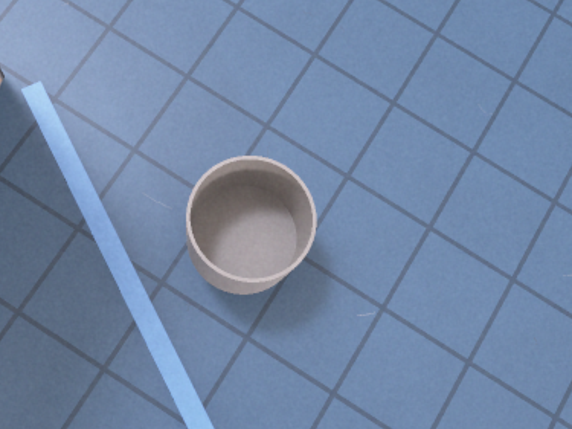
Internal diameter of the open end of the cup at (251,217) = 0.045 m
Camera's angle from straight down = 18 degrees
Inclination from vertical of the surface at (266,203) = 89 degrees
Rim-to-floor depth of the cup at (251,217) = 0.029 m
